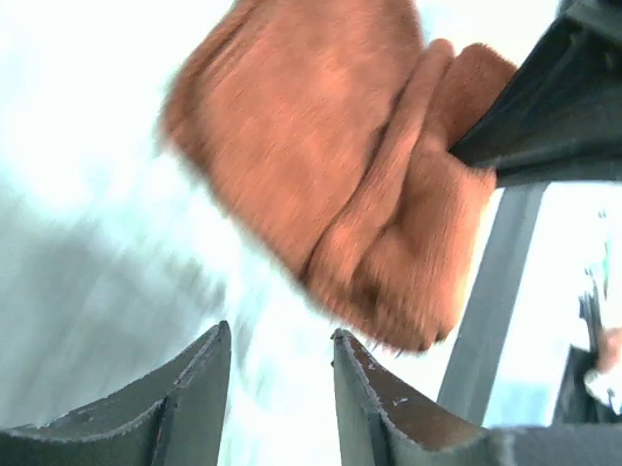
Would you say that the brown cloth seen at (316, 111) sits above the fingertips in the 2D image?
yes

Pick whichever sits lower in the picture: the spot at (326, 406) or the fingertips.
the spot at (326, 406)

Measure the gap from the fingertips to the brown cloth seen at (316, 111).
10.0 cm

